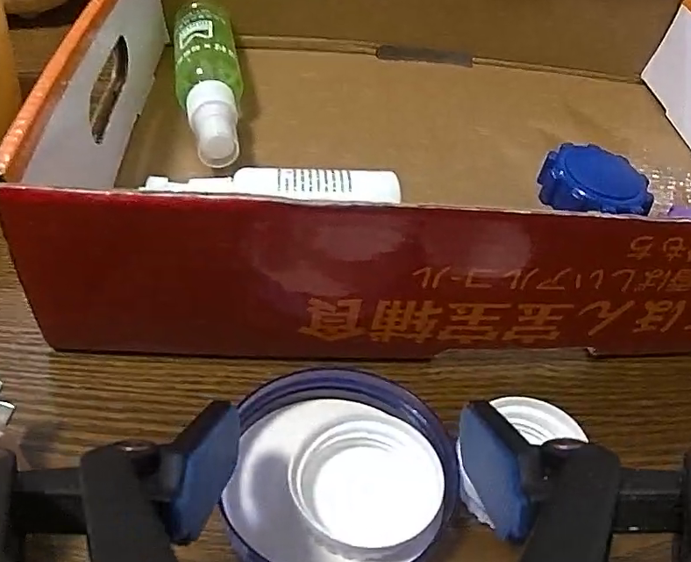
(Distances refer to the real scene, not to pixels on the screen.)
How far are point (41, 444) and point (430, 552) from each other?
119mm

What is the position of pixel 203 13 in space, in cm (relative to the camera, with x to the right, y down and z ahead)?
(-7.6, -14.0, 32.0)

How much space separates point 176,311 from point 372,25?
237 millimetres

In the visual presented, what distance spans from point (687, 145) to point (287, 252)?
0.930ft

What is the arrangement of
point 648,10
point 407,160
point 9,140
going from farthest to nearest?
1. point 648,10
2. point 407,160
3. point 9,140

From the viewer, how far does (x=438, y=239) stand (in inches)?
6.79

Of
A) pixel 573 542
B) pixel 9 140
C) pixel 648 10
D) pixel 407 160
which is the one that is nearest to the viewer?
pixel 573 542

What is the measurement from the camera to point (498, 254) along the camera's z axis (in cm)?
17.8

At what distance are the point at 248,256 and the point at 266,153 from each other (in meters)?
0.129

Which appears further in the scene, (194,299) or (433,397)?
(433,397)

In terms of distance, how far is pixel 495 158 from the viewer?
1.016ft

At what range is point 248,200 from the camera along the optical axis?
0.160 m

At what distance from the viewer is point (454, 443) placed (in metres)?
0.180

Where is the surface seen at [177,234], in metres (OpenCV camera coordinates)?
(-0.044, -0.012, 0.166)

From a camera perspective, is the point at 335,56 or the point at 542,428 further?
the point at 335,56

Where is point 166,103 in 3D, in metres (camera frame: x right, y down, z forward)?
(-0.090, -0.088, 0.312)

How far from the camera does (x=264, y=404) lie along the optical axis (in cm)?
18.4

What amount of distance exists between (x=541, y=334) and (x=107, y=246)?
0.138 meters

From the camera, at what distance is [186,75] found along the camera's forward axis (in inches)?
11.26

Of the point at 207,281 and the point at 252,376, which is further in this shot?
the point at 252,376

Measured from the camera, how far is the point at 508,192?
0.291 meters

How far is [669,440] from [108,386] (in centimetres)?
19.0

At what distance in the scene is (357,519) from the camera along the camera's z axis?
0.160 m
